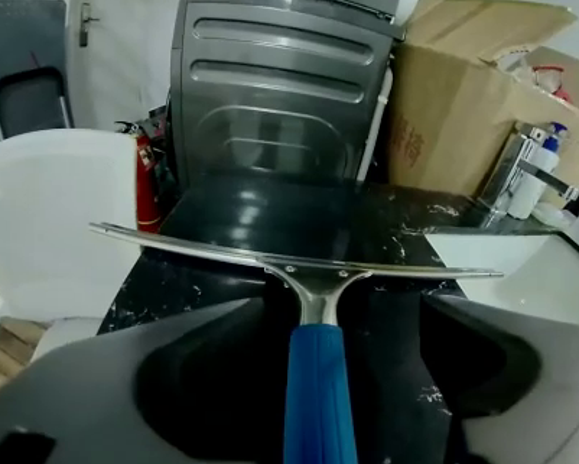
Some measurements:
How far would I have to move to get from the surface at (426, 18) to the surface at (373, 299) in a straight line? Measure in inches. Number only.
29.8
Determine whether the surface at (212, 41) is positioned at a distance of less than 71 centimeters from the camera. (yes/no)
Yes
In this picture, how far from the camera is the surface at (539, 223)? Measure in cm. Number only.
28.2
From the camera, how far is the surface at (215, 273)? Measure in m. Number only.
0.176
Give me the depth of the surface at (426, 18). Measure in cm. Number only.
35.8
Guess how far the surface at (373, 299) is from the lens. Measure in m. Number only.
0.162
